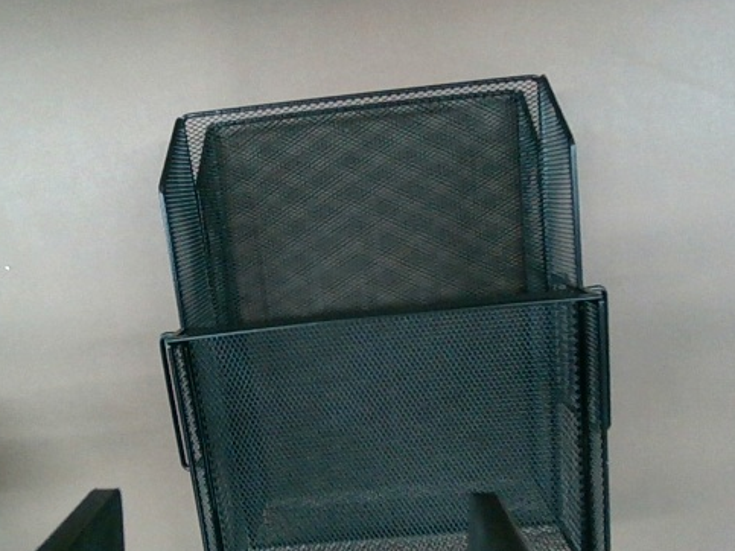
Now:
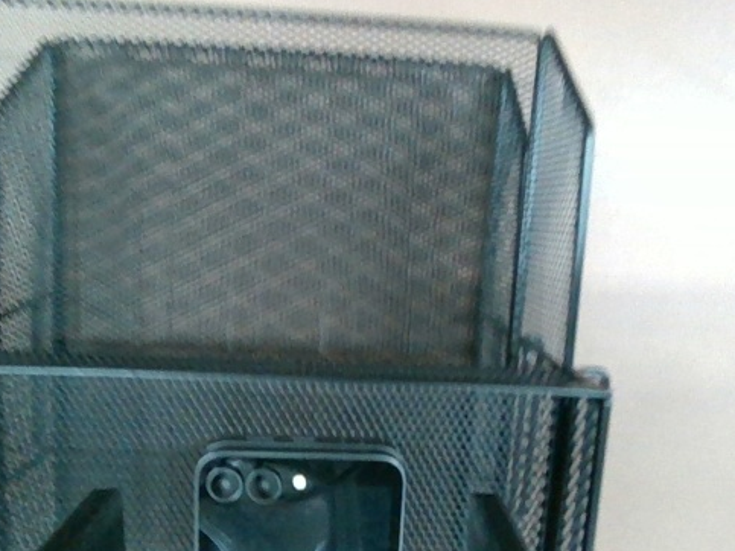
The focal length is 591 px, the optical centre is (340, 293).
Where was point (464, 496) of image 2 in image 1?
[532, 390]
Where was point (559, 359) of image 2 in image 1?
[575, 283]
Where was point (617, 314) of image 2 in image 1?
[626, 249]
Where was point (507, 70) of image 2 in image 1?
[520, 91]
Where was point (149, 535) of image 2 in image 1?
[344, 420]
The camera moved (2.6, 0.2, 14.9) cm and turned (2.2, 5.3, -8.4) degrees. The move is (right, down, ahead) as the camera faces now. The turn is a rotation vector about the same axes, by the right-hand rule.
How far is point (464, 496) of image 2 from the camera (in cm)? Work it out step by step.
Match in image 1: (532, 390)
Lens distortion: small
With the camera's turn undone = (532, 390) rotated by (-2.2, -5.3, 8.4) degrees = (457, 433)
Shift in y = 433 - 496 = -63 px
Pixels from centre = 433 - 293 = 140 px
Depth = (focal length * move down - pixels from centre * move ahead) / shift = (591 * 0.2 - 140 * 14.9) / (-63) = (118.2 - 2086) / (-63) = -1967.8 / (-63) = 31.2 cm
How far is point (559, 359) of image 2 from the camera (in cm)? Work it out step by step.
Match in image 1: (575, 283)
Lens distortion: small
With the camera's turn undone = (575, 283) rotated by (-2.2, -5.3, 8.4) degrees = (512, 335)
Shift in x = 512 - 559 = -47 px
Pixels from centre = 512 - 340 = 172 px
Depth = (focal length * move right - pixels from centre * move ahead) / shift = (591 * 2.6 - 172 * 14.9) / (-47) = (1536.6 - 2562.8) / (-47) = -1026.2 / (-47) = 21.8 cm
